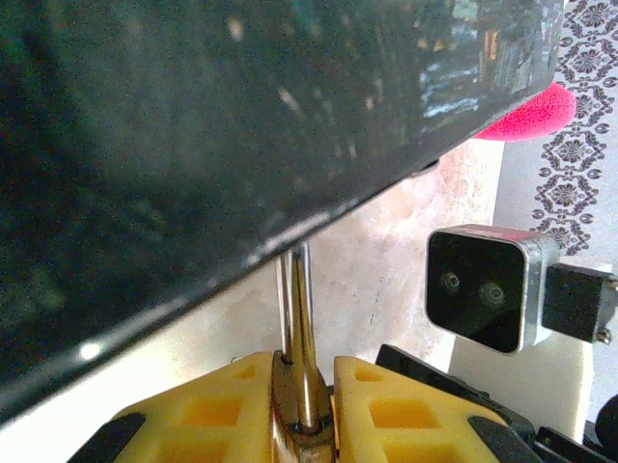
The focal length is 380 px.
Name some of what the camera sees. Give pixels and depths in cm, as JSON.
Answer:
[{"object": "shackle", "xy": [294, 309], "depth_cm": 8.8}]

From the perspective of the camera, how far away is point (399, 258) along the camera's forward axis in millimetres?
264

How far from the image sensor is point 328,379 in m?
0.210

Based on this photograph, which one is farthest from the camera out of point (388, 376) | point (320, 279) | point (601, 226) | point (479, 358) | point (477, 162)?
point (601, 226)

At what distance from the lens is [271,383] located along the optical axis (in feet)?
0.248

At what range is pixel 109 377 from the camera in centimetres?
10.8

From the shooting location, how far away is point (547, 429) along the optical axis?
131mm

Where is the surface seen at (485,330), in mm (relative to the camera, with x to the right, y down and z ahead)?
(67, 35, 139)

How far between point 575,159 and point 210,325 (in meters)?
0.562

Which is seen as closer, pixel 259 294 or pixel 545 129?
pixel 259 294

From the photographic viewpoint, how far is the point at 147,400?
0.222 ft

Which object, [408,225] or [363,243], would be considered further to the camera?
[408,225]

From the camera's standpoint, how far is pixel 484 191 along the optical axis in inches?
17.19

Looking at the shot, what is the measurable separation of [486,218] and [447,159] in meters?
0.186

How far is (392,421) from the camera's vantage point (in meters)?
0.071

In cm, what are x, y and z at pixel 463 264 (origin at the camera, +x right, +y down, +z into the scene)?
(6.1, 1.1, 14.4)

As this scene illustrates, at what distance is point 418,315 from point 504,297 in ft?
0.625

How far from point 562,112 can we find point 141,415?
0.260 m
